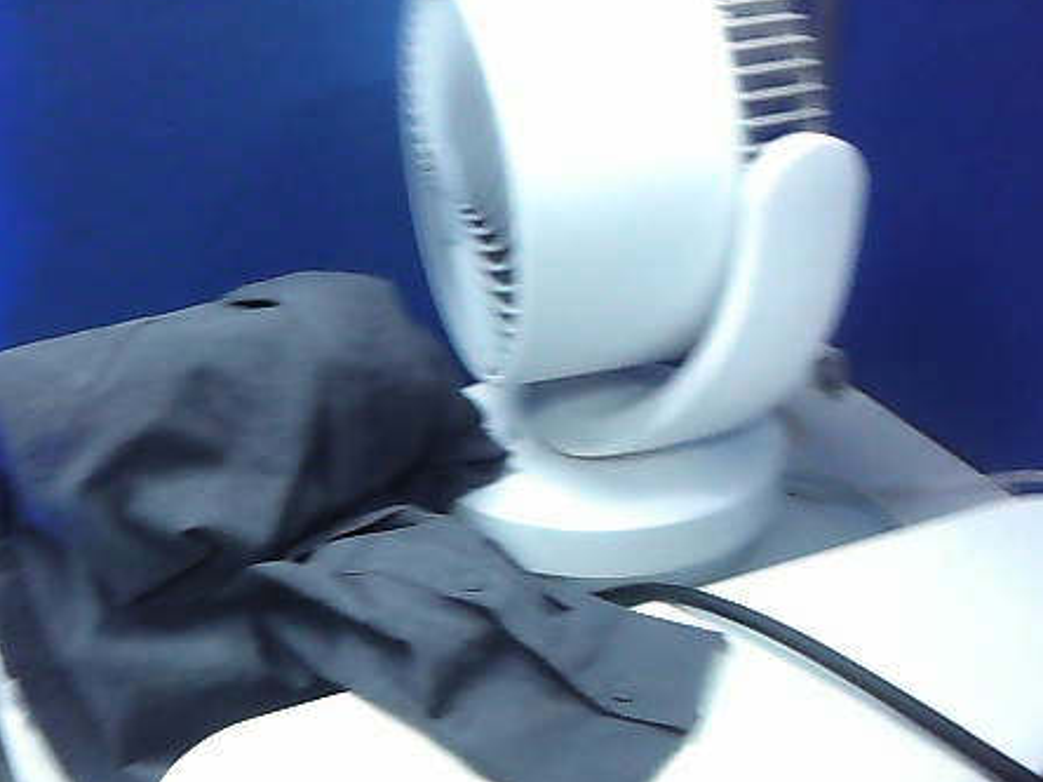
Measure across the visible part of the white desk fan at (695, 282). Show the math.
True span ≈ 21.0 cm
Edge pixels: (431, 282), (846, 282)
Apparent span = 846 - 431 = 415 px
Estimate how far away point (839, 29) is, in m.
0.65
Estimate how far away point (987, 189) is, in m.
0.56
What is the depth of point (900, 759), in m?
0.40
